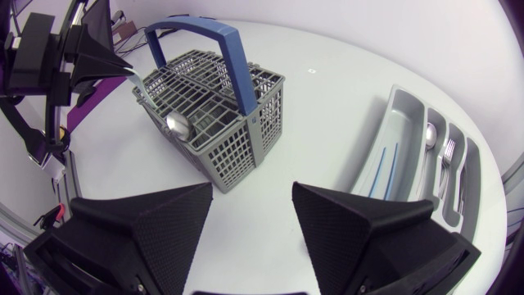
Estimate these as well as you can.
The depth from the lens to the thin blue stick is 25.0 centimetres.
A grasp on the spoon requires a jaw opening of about 2.1 centimetres.
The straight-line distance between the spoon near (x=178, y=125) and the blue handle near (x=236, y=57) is 8.3 centimetres.
